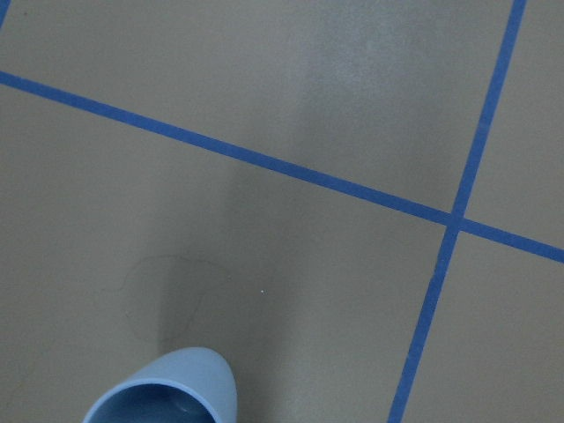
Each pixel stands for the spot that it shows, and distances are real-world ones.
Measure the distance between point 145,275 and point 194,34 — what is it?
19.8cm

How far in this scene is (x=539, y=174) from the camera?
12.55 inches

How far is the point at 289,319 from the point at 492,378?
0.162 metres

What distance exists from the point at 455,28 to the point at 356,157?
0.433 feet

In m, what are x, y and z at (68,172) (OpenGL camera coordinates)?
(-0.173, 0.030, -0.328)

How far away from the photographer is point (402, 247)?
0.319 metres

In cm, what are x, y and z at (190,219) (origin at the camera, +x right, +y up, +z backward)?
(-7.3, -0.8, -32.3)

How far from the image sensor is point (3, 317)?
0.322 m

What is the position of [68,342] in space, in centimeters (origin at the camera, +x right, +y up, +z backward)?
(-16.9, -10.5, -32.0)

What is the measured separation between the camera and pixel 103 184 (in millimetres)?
326

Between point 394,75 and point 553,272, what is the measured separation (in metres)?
0.198

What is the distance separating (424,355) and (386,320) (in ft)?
0.129

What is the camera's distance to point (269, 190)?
0.323 m

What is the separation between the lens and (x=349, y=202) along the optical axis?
1.055 ft

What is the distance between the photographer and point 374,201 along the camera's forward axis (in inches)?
12.62

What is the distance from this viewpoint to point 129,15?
13.15 inches

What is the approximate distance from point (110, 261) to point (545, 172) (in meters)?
0.350

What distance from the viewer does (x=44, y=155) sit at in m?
0.329
